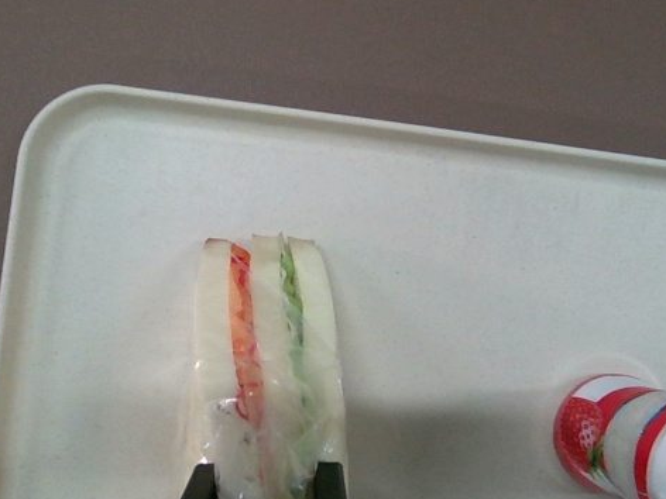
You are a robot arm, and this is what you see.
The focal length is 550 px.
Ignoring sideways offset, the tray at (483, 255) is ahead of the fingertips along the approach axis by 79 mm.
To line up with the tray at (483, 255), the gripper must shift right.
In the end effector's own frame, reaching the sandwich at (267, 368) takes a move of 2 mm to the right, 31 mm up and 3 mm back.
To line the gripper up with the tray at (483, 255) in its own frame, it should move 89 mm to the right and 55 mm up.
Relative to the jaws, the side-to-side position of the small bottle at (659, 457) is 121 mm to the right.
